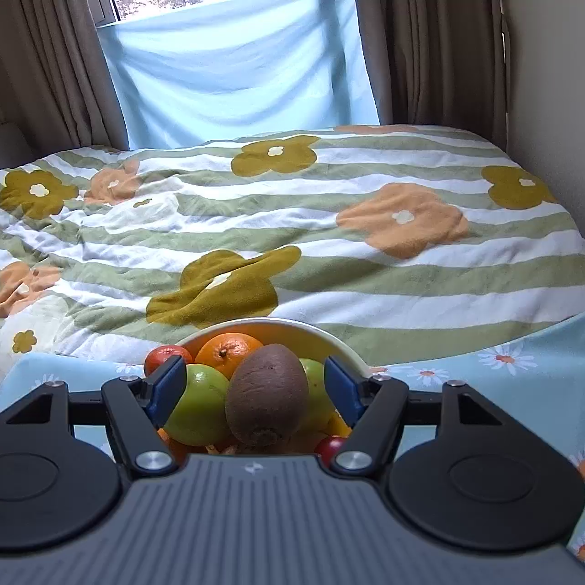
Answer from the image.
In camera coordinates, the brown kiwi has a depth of 17.2 centimeters.
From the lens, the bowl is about 26.8 centimeters away.
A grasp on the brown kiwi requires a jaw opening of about 4.5 centimeters.
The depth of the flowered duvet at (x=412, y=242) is 60.6 centimeters.
